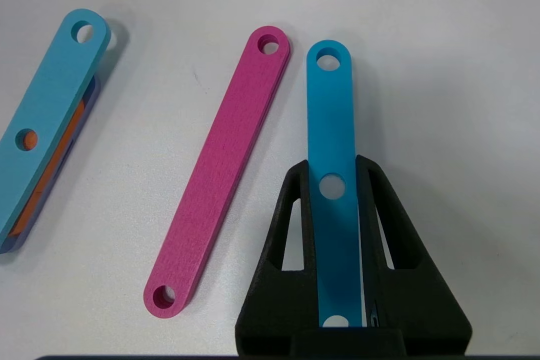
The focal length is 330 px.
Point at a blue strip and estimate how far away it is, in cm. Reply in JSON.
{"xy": [330, 115], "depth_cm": 12.9}
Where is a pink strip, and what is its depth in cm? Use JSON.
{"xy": [220, 164], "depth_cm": 13.5}
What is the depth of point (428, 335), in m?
0.07
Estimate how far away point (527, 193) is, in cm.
13.5
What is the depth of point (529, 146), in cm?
13.7
